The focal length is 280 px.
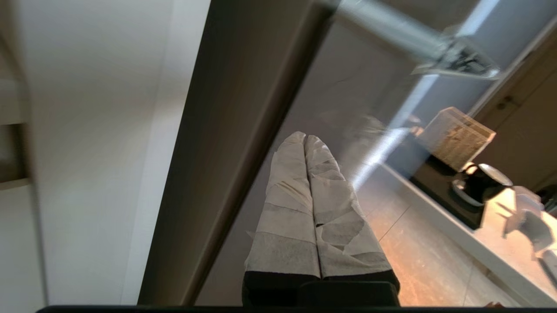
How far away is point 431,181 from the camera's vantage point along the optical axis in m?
0.817

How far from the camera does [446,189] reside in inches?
31.91

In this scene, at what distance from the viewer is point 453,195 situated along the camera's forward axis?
800 millimetres

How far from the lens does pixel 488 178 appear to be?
794mm

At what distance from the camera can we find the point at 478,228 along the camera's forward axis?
733mm

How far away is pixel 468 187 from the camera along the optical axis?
0.822 metres

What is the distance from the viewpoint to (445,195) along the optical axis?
0.784m
